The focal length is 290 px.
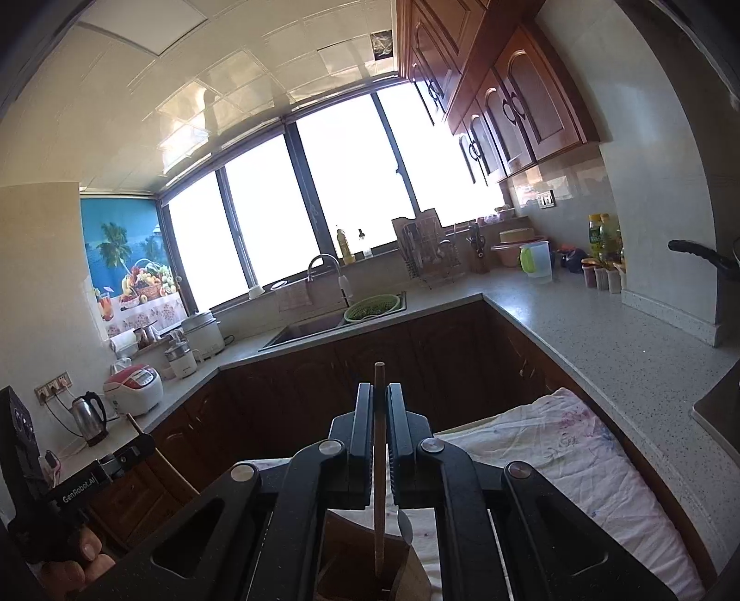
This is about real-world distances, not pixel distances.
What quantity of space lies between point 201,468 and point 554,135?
6.201 ft

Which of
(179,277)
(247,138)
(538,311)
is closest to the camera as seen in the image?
(538,311)

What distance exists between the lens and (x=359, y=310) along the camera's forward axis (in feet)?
4.887

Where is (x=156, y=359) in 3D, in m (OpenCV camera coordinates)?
(-1.435, 0.274, 1.444)

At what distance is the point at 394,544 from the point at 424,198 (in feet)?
6.226

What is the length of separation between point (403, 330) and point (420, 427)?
1164mm

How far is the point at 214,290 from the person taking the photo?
81.58 inches

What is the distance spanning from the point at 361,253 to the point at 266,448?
1.372 m

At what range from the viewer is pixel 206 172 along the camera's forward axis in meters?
1.780

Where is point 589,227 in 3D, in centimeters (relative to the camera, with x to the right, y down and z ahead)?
(84.1, -35.6, 85.0)

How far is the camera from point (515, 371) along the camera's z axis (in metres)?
0.915

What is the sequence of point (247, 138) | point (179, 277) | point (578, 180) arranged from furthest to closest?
point (179, 277) > point (247, 138) > point (578, 180)

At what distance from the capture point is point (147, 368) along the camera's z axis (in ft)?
3.341

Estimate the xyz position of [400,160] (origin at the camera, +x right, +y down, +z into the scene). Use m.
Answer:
(0.166, -1.060, 1.711)

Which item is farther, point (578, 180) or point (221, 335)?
point (221, 335)

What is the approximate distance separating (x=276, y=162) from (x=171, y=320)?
57.88 inches

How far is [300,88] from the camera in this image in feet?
4.522

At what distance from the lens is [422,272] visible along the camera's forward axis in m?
1.528

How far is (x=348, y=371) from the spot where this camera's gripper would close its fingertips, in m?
1.221

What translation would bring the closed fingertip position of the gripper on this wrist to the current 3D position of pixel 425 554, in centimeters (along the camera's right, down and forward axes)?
(6.4, 27.5, 14.6)

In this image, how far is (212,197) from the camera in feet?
6.134

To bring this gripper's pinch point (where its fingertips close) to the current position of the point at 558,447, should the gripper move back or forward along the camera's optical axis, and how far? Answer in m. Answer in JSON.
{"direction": "forward", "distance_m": 0.230}

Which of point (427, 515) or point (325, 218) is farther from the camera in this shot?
point (325, 218)

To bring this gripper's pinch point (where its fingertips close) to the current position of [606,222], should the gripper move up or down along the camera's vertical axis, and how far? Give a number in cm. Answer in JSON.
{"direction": "up", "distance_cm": 38.2}

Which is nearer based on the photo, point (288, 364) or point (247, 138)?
point (288, 364)

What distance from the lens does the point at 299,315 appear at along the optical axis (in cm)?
183.6

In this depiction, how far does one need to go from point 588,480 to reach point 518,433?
166 millimetres
